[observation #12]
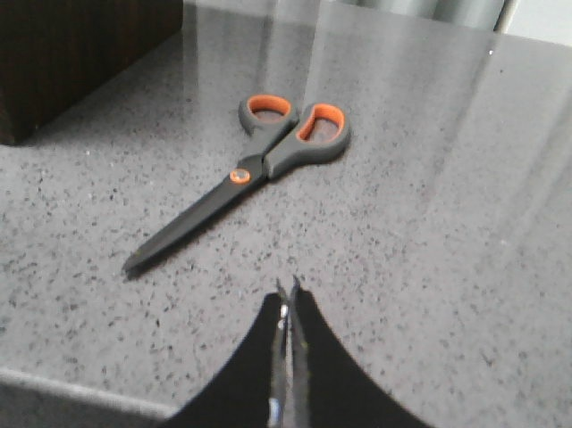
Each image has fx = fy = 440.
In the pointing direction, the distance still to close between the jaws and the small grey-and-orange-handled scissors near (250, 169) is 122 millimeters.
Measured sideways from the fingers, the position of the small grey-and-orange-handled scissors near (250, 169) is 19 millimeters to the left.
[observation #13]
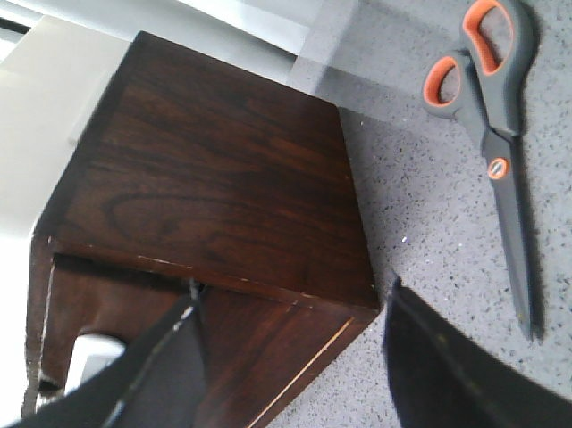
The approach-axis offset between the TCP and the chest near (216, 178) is 191 millimeters.
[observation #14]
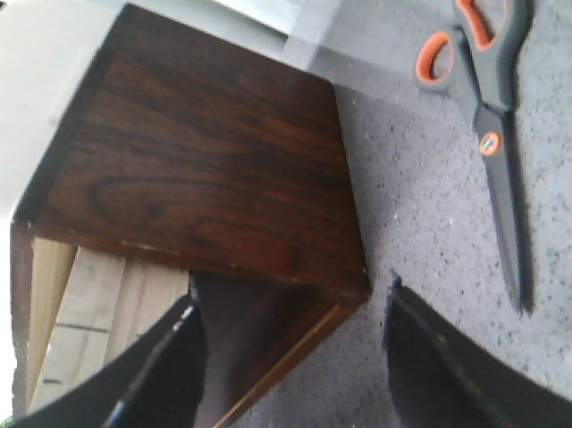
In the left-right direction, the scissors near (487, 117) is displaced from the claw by 93 millimeters to the right.
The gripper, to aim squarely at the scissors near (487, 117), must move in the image up.
